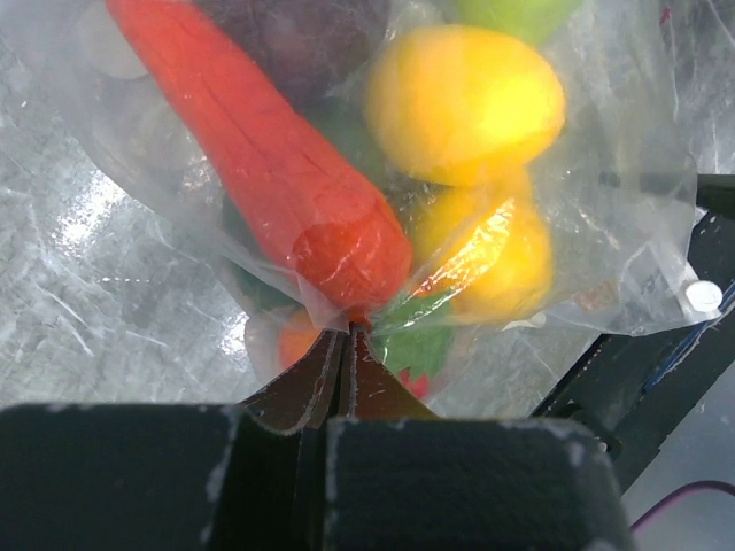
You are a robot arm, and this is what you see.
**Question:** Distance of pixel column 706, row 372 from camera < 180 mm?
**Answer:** No.

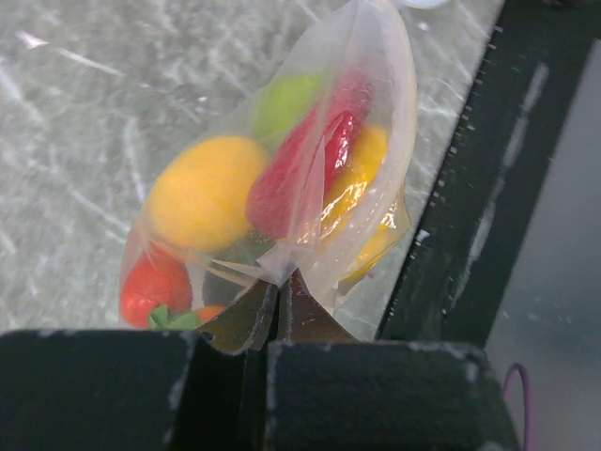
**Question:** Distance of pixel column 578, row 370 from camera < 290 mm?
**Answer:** No.

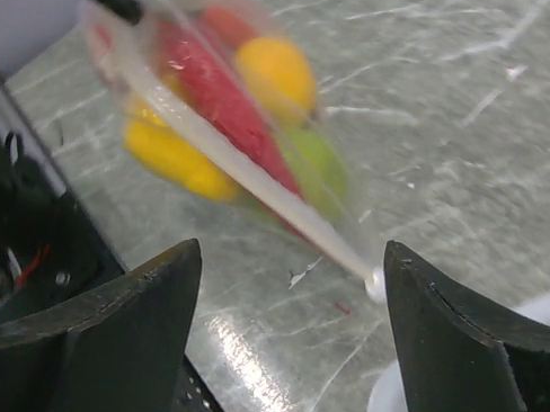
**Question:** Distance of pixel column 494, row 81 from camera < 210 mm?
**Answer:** No.

